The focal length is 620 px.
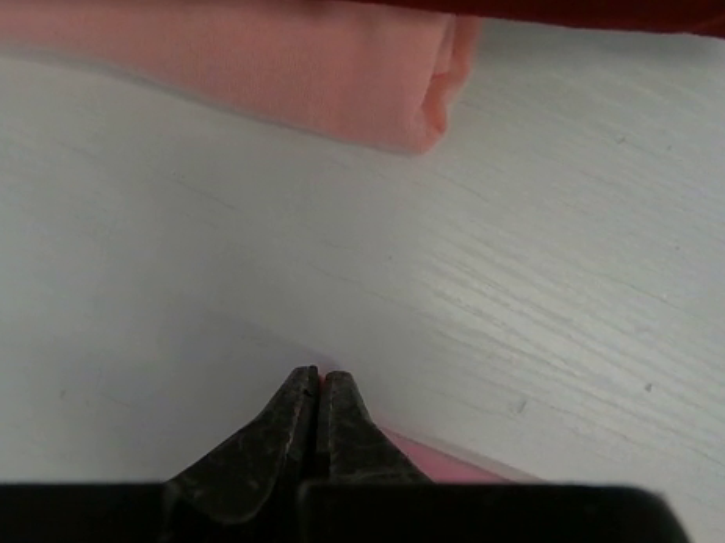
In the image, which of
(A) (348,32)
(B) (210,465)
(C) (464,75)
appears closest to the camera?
(B) (210,465)

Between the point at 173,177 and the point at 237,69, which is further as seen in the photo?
the point at 173,177

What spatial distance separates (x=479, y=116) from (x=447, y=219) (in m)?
0.026

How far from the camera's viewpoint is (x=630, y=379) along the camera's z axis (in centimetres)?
15.0

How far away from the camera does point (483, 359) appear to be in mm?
150

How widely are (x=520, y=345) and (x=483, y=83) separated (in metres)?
0.063

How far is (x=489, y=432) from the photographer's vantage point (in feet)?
0.494

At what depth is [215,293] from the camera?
15.1 centimetres

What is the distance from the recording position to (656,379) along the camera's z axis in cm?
15.0

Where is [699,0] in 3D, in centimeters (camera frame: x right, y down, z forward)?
(5.8, -4.7, 11.1)

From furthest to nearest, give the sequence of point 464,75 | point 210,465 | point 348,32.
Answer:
point 464,75 > point 348,32 > point 210,465

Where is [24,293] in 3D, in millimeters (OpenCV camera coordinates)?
(-85, 5, 152)

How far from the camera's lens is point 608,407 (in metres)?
0.150

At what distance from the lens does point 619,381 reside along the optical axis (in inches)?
5.91

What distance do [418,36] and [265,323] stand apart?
74mm

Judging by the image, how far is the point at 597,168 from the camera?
15.0 centimetres

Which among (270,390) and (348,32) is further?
(270,390)

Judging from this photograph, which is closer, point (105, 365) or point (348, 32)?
point (348, 32)

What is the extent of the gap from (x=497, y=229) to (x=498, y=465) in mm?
58

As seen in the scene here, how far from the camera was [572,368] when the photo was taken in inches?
5.91

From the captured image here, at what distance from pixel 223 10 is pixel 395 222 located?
0.060 meters

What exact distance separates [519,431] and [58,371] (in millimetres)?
117

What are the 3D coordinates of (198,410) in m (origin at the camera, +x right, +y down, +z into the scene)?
(-0.041, 0.035, 0.151)
